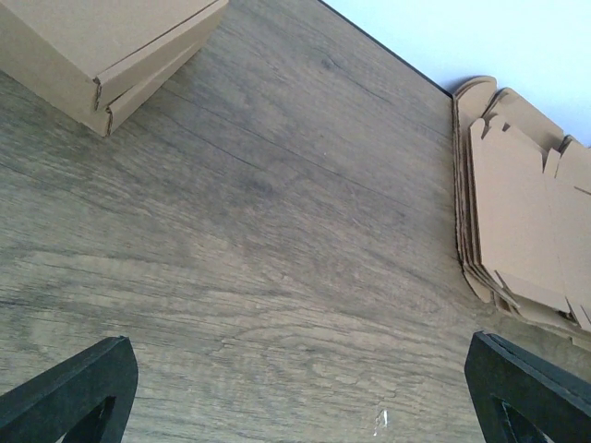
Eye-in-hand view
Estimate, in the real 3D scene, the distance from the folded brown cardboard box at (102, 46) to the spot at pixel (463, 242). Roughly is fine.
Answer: I get 40 cm.
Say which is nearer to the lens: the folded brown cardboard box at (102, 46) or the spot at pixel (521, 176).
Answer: I'd say the folded brown cardboard box at (102, 46).
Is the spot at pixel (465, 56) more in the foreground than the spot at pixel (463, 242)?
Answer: No
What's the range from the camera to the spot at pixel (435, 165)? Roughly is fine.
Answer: The depth is 46 cm.
